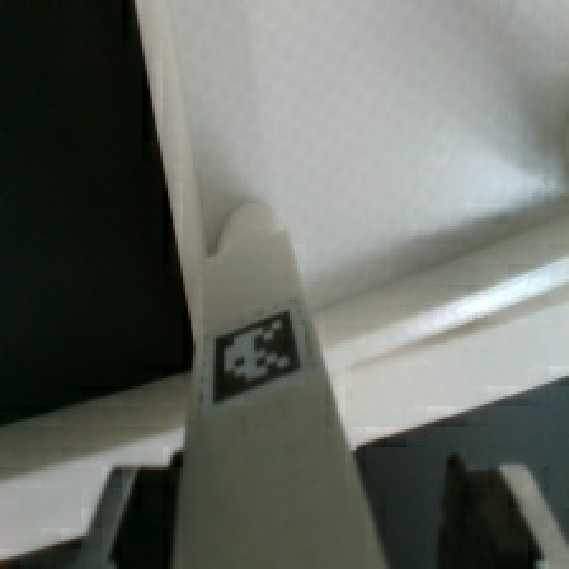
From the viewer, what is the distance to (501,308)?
17.1cm

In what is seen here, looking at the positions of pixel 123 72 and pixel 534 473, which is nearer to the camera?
pixel 123 72

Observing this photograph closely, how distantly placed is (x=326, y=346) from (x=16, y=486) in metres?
0.13

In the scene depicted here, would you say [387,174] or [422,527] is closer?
[387,174]

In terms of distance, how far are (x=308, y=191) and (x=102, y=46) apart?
0.09 metres

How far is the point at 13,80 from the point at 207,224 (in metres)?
0.08

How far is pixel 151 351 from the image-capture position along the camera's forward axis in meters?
0.19

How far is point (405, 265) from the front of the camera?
191 millimetres

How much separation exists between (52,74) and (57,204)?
0.03 meters

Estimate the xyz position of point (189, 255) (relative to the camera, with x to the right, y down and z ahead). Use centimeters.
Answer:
(-3.8, -0.5, 15.5)

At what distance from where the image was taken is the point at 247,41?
16.7 centimetres

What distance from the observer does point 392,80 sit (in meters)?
0.17

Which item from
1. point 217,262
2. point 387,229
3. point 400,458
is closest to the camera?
point 217,262

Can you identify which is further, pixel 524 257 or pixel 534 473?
pixel 534 473

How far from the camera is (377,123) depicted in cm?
17.8

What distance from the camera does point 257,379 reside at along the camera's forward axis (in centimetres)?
7.8

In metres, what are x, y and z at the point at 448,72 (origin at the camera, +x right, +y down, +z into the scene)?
(0.070, -0.051, 0.177)

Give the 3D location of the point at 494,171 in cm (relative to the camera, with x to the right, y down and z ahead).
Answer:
(9.5, -2.8, 18.7)

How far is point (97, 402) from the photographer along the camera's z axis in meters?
0.19

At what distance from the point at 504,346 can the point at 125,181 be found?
0.550ft

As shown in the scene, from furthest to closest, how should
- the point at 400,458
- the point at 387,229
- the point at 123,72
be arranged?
the point at 400,458
the point at 387,229
the point at 123,72

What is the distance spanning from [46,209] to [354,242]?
13.5 centimetres

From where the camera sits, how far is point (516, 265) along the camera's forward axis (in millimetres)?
177
